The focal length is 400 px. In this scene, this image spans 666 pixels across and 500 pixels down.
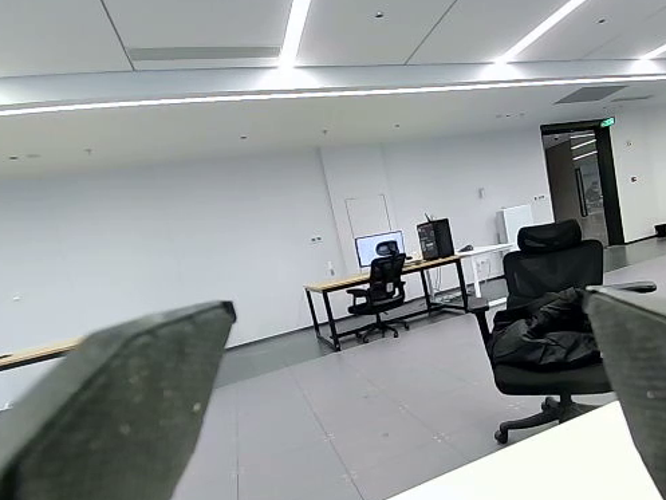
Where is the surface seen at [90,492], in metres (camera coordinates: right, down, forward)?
(-0.031, 0.032, 0.054)

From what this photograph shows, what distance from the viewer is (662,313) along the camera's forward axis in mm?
62

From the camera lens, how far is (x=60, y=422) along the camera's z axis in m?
0.053

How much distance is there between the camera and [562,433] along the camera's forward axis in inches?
19.15

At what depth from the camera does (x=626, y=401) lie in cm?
7.1

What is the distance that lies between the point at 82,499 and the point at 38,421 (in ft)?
0.037

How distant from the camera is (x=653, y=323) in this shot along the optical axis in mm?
63

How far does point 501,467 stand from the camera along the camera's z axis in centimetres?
45.2

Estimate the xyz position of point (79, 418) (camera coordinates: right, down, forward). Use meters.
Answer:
(-0.033, 0.022, 0.055)

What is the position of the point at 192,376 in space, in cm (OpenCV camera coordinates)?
(-2.5, 2.3, 7.5)

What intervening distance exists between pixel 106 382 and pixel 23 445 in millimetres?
11

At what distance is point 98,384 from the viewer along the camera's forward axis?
0.058 metres

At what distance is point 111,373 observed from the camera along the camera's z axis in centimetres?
6.0

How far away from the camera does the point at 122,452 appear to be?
5.9 cm
